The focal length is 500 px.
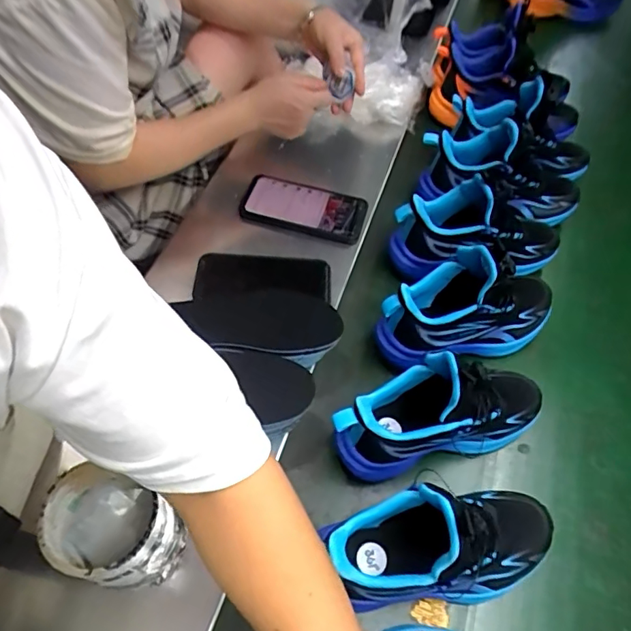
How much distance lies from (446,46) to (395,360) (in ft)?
1.69

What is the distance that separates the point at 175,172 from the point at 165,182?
32mm

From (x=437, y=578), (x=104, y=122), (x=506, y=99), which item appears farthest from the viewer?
(x=506, y=99)

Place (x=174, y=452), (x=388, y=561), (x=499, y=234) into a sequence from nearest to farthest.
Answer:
(x=174, y=452) → (x=388, y=561) → (x=499, y=234)

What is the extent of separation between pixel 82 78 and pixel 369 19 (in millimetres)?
566

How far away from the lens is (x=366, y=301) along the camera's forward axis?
65.5cm

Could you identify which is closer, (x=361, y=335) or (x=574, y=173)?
(x=361, y=335)

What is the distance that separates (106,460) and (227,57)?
2.110 feet

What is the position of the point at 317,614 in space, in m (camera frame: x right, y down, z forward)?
(0.001, 0.155, 0.260)

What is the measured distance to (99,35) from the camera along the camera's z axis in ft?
1.50

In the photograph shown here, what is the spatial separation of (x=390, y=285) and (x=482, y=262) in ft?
0.46

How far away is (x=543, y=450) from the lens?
1.795 feet

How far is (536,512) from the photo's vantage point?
46.1 cm

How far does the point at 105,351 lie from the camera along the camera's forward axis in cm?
21.9

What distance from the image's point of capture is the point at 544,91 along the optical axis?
2.277ft

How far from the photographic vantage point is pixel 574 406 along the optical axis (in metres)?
0.58

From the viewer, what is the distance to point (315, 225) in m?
0.69

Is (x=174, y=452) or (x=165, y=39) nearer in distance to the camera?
(x=174, y=452)

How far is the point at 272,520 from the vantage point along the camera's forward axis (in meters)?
0.26

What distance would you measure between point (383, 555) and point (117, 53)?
536 millimetres

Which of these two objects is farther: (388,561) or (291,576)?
(388,561)

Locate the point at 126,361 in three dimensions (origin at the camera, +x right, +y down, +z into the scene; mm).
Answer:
(-86, 21, 229)

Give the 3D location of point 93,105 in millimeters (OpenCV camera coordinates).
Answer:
(-222, -210, 503)
